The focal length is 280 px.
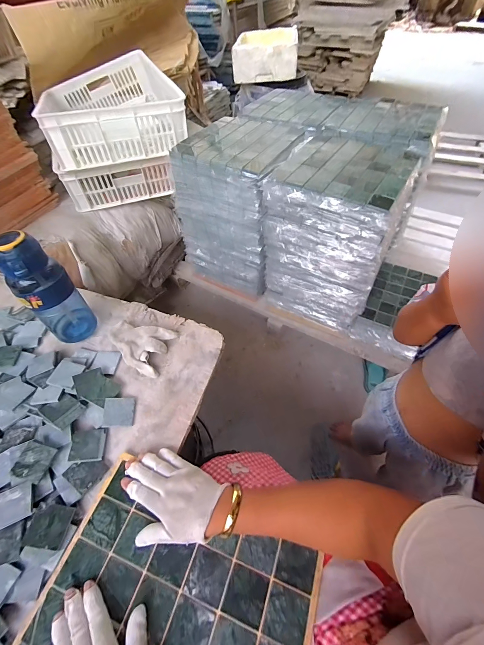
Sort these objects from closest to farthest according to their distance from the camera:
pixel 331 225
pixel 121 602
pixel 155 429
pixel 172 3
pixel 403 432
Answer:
pixel 121 602, pixel 403 432, pixel 155 429, pixel 331 225, pixel 172 3

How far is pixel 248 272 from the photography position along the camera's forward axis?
1.039 meters

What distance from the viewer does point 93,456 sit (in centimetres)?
44.3

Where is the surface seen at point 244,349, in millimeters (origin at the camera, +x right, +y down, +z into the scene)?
(9, 109, 1126)

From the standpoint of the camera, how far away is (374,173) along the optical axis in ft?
2.275

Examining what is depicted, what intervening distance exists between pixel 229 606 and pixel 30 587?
24.5 centimetres

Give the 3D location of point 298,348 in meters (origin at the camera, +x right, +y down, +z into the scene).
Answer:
(0.221, 0.104, 1.104)

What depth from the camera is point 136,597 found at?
0.342 m

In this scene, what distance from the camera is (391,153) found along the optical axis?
76.4 centimetres

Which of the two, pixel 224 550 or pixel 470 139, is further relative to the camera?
pixel 470 139

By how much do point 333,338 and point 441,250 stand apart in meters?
0.688

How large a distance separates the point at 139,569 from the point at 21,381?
14.53 inches

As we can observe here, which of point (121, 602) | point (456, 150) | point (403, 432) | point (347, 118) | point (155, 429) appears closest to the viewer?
point (121, 602)

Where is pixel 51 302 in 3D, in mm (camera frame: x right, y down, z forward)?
(-337, -36, 495)

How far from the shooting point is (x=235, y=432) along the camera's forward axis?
94.0cm

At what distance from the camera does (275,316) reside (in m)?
1.099

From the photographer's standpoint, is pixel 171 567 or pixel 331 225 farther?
pixel 331 225

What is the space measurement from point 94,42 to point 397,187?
127.6 centimetres

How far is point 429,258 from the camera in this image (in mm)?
1208

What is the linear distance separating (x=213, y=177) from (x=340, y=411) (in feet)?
2.733

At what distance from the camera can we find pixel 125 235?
98.2cm

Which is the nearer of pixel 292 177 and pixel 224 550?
pixel 224 550

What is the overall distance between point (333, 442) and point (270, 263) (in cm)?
59.9
